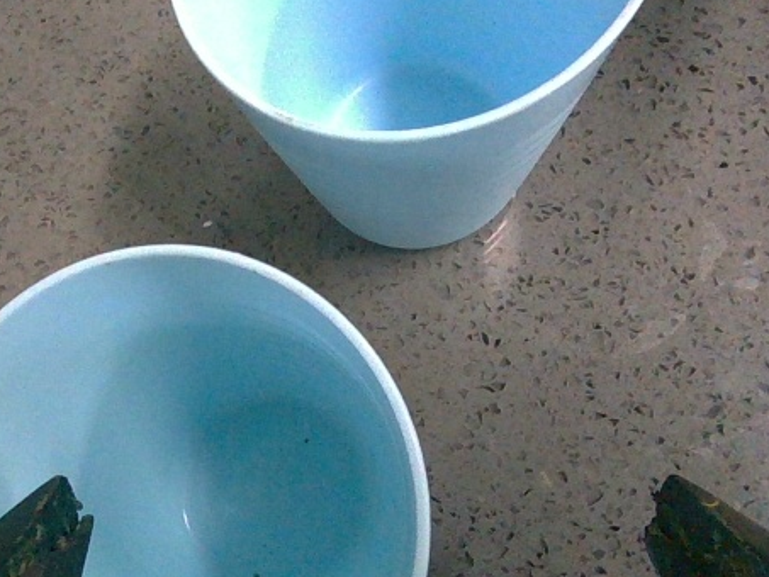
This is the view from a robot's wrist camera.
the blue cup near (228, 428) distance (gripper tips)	7.6 centimetres
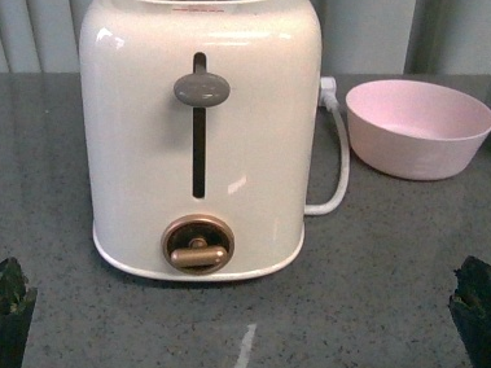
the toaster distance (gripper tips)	12.6 centimetres
